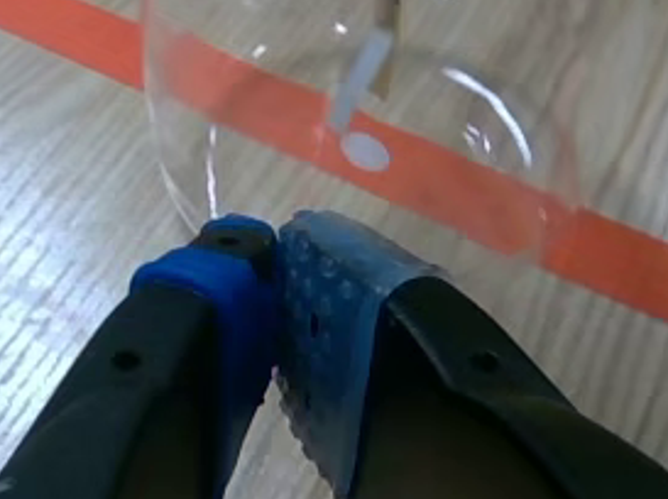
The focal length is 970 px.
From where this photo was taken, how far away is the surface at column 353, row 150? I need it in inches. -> 8.7 in
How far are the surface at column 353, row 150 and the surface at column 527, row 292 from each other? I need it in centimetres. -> 4.9 cm
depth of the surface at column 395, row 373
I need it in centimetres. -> 11.6 cm
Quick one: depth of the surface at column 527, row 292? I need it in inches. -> 8.2 in
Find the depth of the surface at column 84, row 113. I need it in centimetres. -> 22.8 cm
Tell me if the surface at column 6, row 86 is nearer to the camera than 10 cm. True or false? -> false
